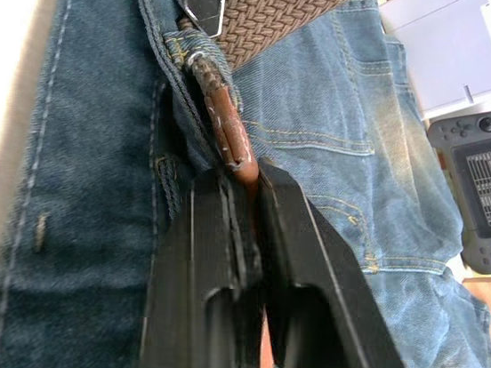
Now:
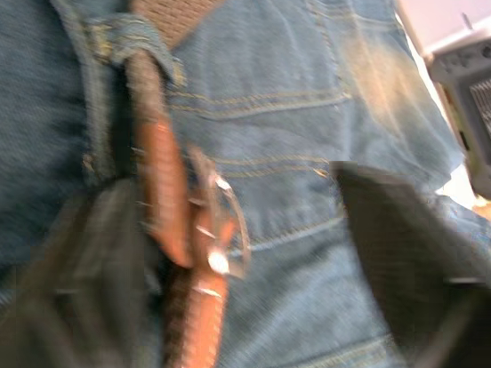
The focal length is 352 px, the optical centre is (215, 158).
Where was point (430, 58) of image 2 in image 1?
[428, 122]
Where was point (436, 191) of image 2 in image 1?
[448, 261]
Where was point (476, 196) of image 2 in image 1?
[465, 266]
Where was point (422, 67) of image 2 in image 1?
[424, 131]
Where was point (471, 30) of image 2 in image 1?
[472, 103]
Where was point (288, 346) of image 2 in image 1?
out of view
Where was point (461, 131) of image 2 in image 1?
[455, 199]
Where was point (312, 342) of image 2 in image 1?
out of view
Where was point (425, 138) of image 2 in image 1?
[435, 203]
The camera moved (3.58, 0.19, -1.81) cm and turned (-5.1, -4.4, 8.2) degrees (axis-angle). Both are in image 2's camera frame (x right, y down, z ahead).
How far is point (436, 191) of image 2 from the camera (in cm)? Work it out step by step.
Same point in image 1: (448, 261)
Lens distortion: small
Corrected for the turn = (448, 261) rotated by (5.1, 4.4, -8.2) degrees = (495, 195)
Shift in x = 495 - 436 = 59 px
Pixels from centre = 495 - 215 = 280 px
Depth = (focal length × move right - pixels from centre × move ahead) / shift = (352 × 3.58 - 280 × (-1.81)) / 59 = (1260.16 - (-506.8)) / 59 = 1766.96 / 59 = 29.9 cm
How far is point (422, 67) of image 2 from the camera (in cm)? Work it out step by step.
Same point in image 1: (424, 131)
Lens distortion: small
Corrected for the turn = (424, 131) rotated by (5.1, 4.4, -8.2) degrees = (457, 63)
Shift in x = 457 - 422 = 35 px
Pixels from centre = 457 - 215 = 242 px
Depth = (focal length × move right - pixels from centre × move ahead) / shift = (352 × 3.58 - 242 × (-1.81)) / 35 = (1260.16 - (-438.02)) / 35 = 1698.18 / 35 = 48.5 cm
